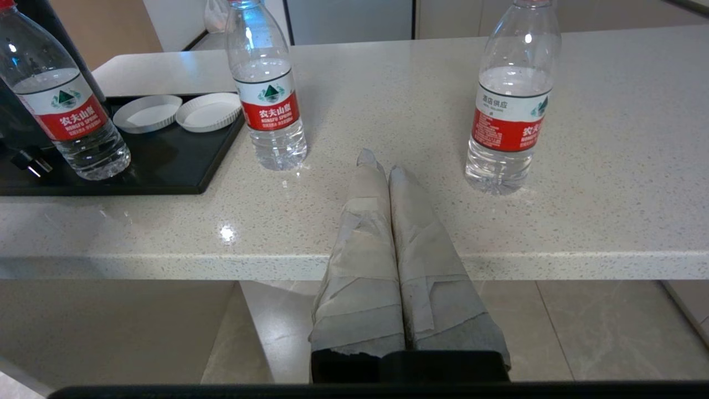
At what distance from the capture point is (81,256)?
364mm

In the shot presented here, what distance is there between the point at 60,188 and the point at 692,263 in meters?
0.678

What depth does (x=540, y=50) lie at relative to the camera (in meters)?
0.294

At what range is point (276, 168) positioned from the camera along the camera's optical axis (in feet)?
1.473

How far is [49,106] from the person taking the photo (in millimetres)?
380

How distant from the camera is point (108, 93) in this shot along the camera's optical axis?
0.639 metres

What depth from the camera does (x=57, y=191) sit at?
43.1cm

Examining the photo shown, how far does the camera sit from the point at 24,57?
0.360 metres

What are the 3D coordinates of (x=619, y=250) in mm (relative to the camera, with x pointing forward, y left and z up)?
(326, -243, -46)

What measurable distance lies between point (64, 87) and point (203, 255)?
0.796ft

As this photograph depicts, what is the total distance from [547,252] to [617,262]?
2.53 inches

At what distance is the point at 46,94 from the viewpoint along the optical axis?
37.5 centimetres

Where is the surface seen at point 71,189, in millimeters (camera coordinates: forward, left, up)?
(428, 344, 14)

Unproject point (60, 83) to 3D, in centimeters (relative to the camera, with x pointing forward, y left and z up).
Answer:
(38.0, 31.8, 12.6)

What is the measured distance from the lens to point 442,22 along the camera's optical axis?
6.028 feet
